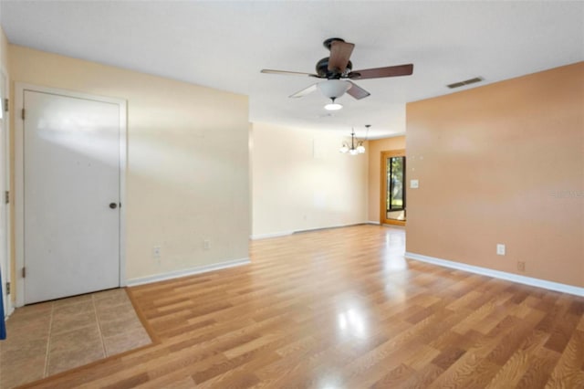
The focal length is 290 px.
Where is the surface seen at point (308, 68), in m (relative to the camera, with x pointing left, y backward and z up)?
(-0.19, -3.31, 1.43)

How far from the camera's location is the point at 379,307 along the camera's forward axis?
2.85 meters

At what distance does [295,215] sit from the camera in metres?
7.17

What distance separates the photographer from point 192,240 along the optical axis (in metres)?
3.93

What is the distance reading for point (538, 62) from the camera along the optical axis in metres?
3.19

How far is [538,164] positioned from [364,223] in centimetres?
558

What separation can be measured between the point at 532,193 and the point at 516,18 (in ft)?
7.01

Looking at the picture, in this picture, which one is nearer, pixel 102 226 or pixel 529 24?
pixel 529 24

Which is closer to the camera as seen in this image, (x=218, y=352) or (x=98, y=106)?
(x=218, y=352)

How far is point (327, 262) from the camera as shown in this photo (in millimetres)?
4492

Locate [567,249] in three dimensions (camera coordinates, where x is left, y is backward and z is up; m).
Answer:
(-3.09, -3.29, -0.62)

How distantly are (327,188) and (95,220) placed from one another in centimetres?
560

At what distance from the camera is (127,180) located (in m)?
3.43

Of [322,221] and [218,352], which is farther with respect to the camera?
[322,221]

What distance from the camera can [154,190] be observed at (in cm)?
363

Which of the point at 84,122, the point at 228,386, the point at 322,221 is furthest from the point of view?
the point at 322,221

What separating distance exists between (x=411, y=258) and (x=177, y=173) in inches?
148

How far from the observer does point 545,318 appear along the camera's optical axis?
264cm

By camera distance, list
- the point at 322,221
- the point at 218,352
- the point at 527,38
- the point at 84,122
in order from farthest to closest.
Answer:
the point at 322,221
the point at 84,122
the point at 527,38
the point at 218,352

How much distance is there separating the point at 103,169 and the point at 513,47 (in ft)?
14.6

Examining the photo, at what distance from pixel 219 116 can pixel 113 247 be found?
214 centimetres

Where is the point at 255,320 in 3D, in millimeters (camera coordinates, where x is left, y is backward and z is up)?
(319, -2582, -1117)

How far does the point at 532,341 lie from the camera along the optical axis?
7.39 ft
